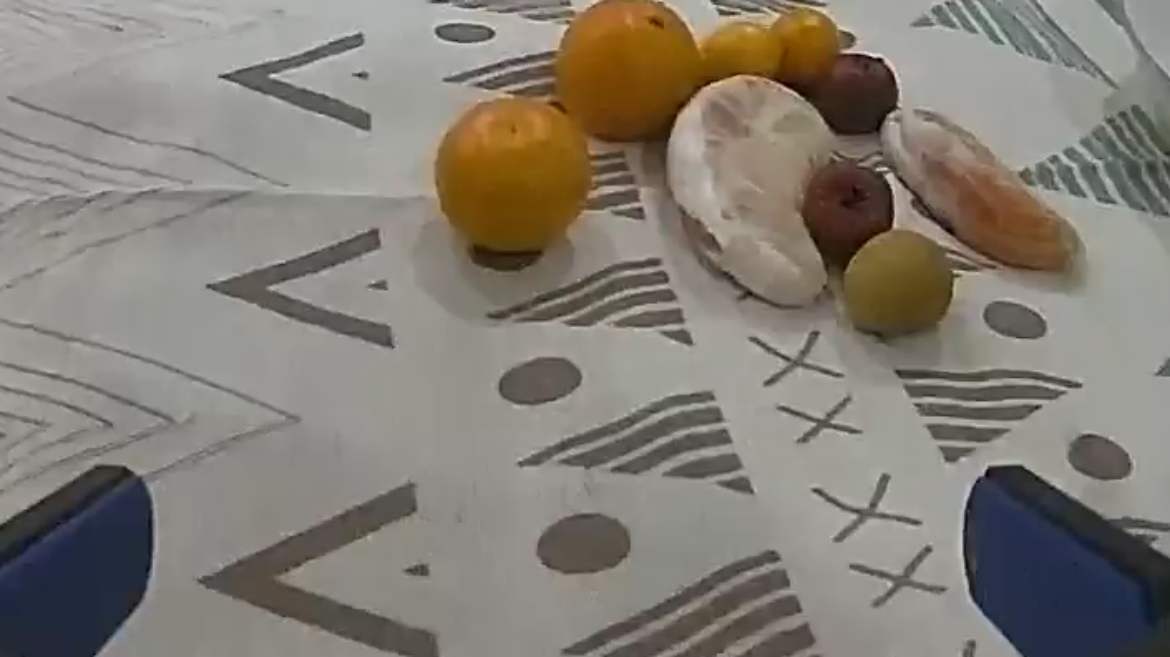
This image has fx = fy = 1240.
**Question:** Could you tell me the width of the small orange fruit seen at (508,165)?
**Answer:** 1.5 inches

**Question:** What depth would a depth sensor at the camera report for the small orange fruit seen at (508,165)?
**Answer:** 11.5 inches

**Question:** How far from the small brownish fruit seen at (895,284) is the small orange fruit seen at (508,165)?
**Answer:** 3.8 inches

